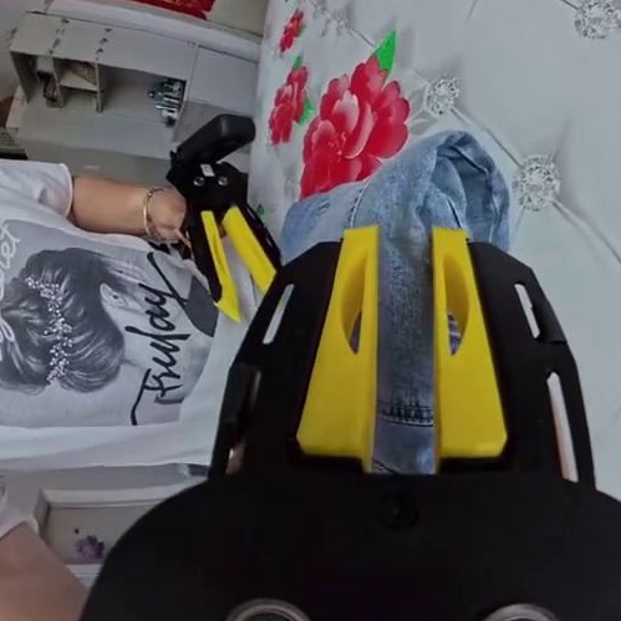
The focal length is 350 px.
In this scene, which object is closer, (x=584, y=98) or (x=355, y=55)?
(x=584, y=98)

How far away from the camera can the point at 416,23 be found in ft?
0.709

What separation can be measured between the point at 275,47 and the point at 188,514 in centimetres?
63.8

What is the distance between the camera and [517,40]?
14.4cm

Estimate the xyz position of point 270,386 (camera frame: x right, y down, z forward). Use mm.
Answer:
(-9, 17, 77)

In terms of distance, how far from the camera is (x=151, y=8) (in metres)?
1.502

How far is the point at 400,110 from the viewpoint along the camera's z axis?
24.1 cm

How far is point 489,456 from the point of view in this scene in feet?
0.193

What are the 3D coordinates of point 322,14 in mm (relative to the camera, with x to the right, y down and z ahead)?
(-3, -382, 354)

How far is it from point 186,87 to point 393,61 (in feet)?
6.903

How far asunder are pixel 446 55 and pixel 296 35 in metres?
0.348

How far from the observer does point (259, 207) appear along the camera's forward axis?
0.508 m

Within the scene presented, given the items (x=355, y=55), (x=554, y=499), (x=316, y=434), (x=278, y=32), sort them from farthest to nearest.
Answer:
(x=278, y=32), (x=355, y=55), (x=316, y=434), (x=554, y=499)

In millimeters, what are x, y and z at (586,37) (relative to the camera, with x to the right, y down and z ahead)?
(142, -140, 106)

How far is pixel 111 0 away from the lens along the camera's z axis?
1.369 metres

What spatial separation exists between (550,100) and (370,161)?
0.164 m

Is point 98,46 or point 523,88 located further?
point 98,46

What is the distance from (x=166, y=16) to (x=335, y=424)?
2.449m

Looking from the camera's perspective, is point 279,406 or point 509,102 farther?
point 509,102

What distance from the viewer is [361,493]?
0.053 m

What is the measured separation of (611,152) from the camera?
4.37 inches

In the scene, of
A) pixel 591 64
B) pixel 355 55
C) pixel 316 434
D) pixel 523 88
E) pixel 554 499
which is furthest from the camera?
pixel 355 55

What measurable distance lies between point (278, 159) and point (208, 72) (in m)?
1.969
